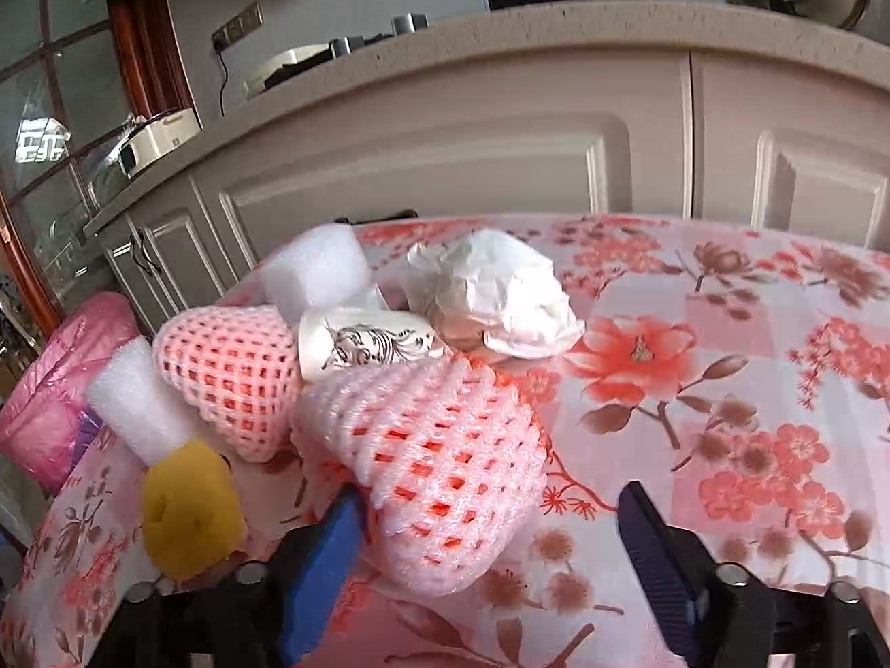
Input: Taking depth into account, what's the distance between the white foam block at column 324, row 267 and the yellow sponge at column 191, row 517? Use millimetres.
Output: 188 mm.
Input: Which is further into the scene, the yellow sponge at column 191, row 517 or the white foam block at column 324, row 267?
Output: The white foam block.
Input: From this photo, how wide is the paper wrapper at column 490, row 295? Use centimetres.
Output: 6.9 cm.
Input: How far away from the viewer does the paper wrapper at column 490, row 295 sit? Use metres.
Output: 0.178 m.
